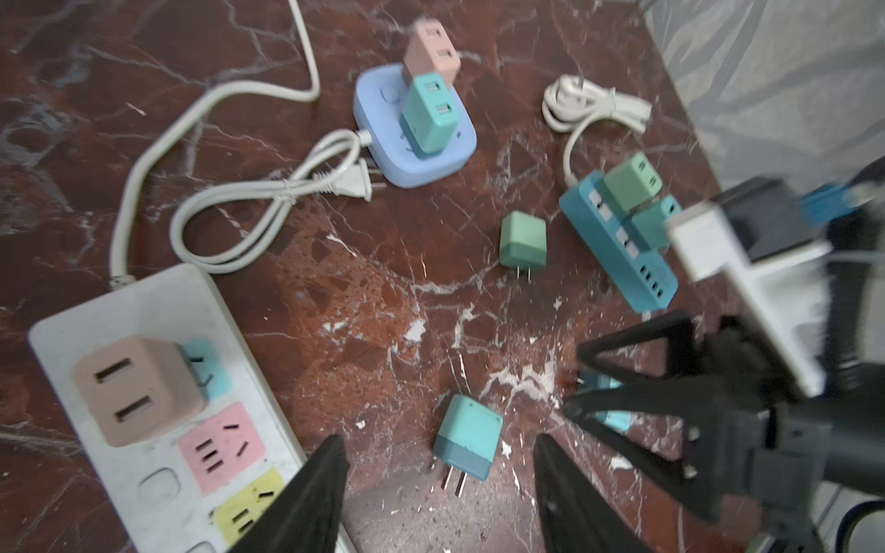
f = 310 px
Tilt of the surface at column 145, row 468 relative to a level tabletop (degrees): 2°
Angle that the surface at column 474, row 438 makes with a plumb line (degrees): 88°
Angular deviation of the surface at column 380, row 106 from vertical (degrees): 84°
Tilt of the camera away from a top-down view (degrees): 26°
